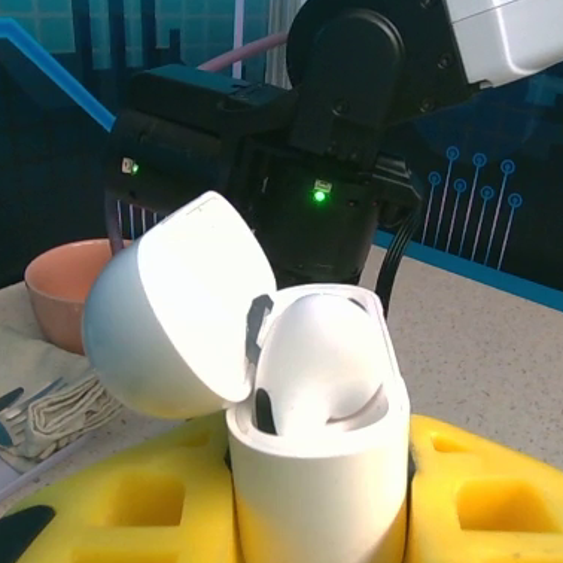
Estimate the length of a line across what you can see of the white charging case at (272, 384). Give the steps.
Actual span: about 4.7 cm
Edge pixels: (155, 227), (401, 558)
Apparent span = sqrt((401 - 155)^2 + (558 - 227)^2) = 412 px
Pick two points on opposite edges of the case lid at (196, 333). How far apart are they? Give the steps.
Actual span: about 2.0 cm
Edge pixels: (130, 246), (244, 396)
Apparent span = sqrt((244 - 130)^2 + (396 - 246)^2) = 188 px
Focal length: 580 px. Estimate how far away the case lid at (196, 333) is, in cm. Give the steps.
Distance = focal length * actual span / apparent span = 580 * 2.0 / 188 = 6.2 cm
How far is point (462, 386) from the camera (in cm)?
51.0
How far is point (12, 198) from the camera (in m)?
0.584
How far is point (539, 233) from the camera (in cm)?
71.2
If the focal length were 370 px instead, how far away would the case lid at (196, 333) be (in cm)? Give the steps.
Distance = focal length * actual span / apparent span = 370 * 2.0 / 188 = 3.9 cm
